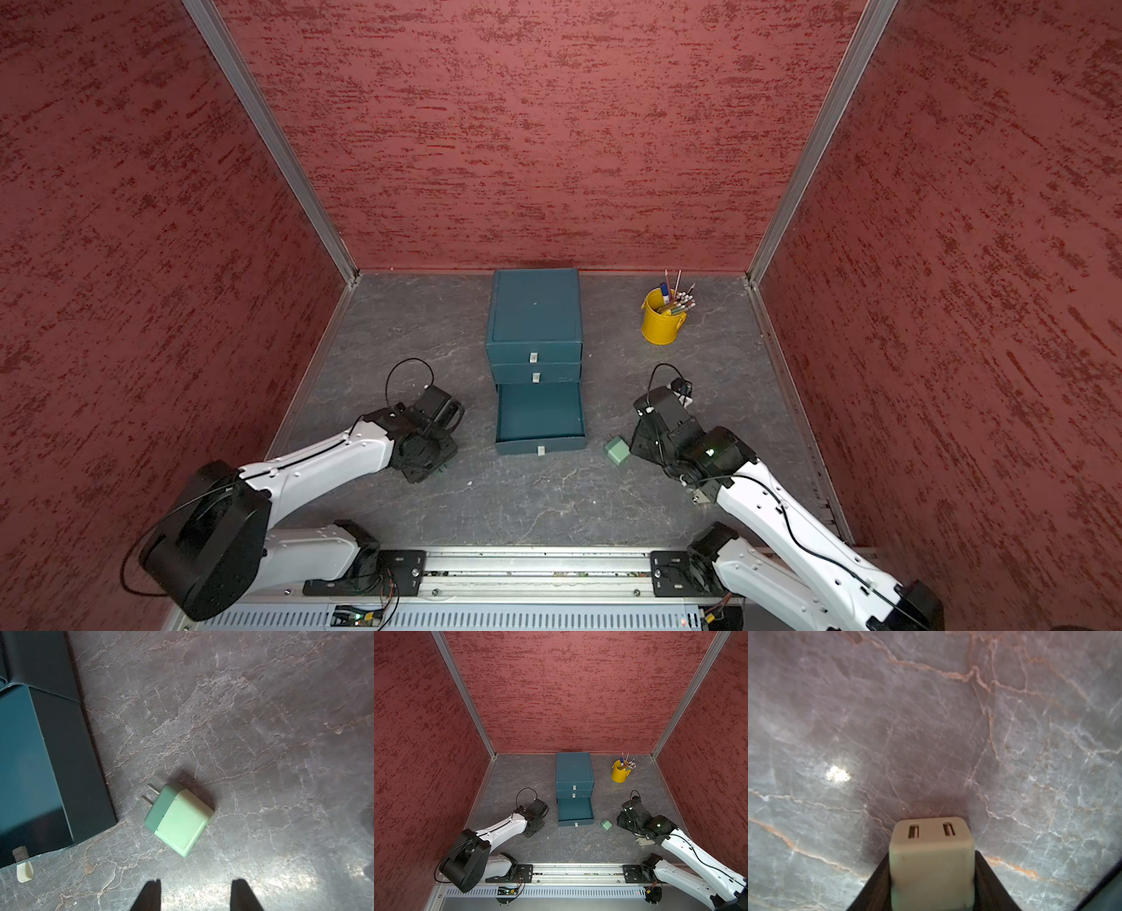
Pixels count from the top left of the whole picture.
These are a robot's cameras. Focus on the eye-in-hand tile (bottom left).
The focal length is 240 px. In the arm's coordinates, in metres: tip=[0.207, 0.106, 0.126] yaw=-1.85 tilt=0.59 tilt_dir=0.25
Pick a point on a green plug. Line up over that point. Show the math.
Green plug: at (178, 824)
Going straight down, the gripper lands at: (238, 827)
Offset right in the image: about -0.044 m
Offset up in the image: about 0.005 m
Image right, in the arm's axes = (cos(yaw), sin(yaw)) = (cos(-1.85), sin(-1.85)) = (-0.276, -0.961)
Image up, in the arm's axes = (-sin(yaw), cos(yaw)) = (0.961, -0.276)
Move = offset right * image right + offset up * image up = -0.044 * (-0.276, -0.961) + 0.005 * (0.961, -0.276) = (0.017, 0.041) m
Target = tip + move = (0.207, 0.106) + (0.017, 0.041) = (0.224, 0.147) m
Length of the move = sqrt(0.017^2 + 0.041^2) = 0.044 m
Lined up to begin with (within 0.02 m)? 0.044 >= 0.02, so no
